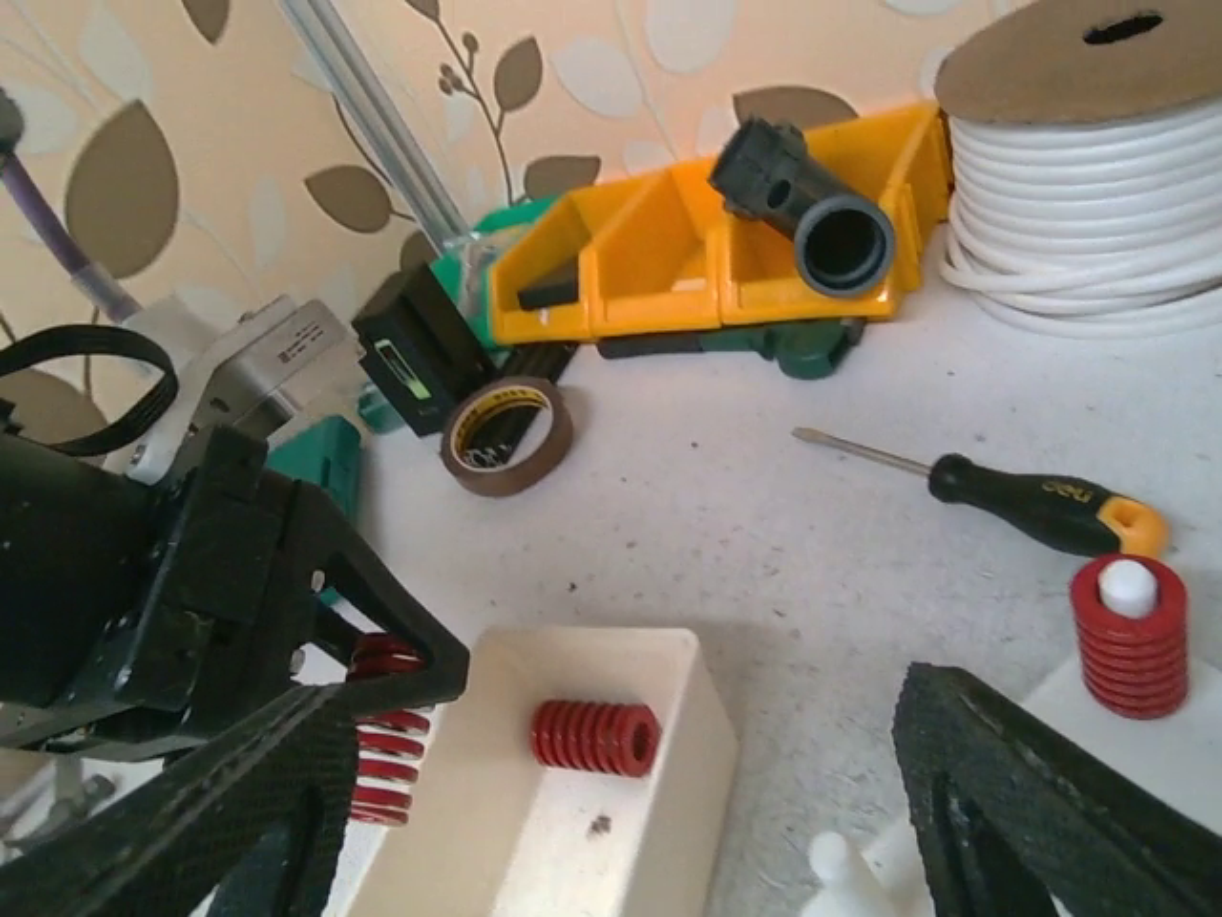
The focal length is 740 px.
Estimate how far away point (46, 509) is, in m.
0.162
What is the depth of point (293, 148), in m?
0.721
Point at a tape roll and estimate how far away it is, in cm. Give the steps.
Pixel: (510, 392)
Opposite edges: (450, 474), (562, 400)
Size in pixels = sqrt((562 - 450)**2 + (474 - 400)**2) = 134 px
Actual size ~ 9.7 cm
Depth = focal length * actual size / size in pixels = 740 * 9.7 / 134 = 53.6 cm
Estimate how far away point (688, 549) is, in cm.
41.7
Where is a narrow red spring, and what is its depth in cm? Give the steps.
Pixel: (575, 734)
Opposite edges: (593, 770), (597, 703)
Size in pixels = sqrt((597 - 593)**2 + (770 - 703)**2) = 67 px
Actual size ~ 2.7 cm
Depth = focal length * actual size / size in pixels = 740 * 2.7 / 67 = 29.8 cm
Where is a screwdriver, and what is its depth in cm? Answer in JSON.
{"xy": [1072, 514], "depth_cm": 29.7}
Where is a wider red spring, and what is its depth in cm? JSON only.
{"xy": [1135, 658], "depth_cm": 22.5}
